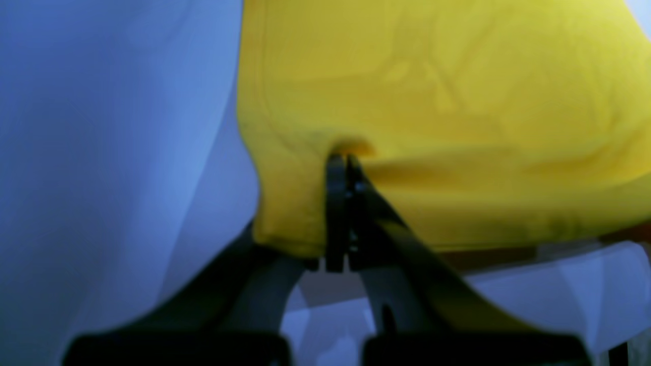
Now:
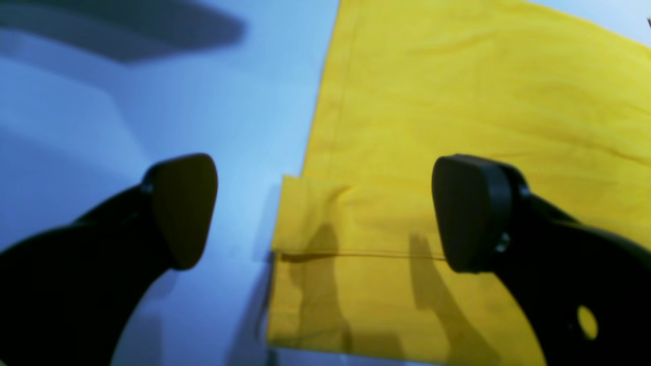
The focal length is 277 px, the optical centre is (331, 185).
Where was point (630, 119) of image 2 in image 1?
out of view
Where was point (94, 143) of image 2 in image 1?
out of view
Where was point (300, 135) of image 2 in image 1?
out of view
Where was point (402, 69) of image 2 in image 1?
out of view
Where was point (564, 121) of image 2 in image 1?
out of view
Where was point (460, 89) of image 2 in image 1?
out of view
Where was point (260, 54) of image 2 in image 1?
out of view
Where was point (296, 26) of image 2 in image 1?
out of view
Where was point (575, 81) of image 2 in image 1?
out of view
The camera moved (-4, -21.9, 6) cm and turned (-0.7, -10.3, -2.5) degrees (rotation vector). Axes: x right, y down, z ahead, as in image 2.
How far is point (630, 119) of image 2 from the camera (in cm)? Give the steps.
In image 1: out of view, so can't triangulate
Depth: about 25.4 cm
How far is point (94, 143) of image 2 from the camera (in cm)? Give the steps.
In image 1: out of view, so can't triangulate
Depth: about 22.6 cm
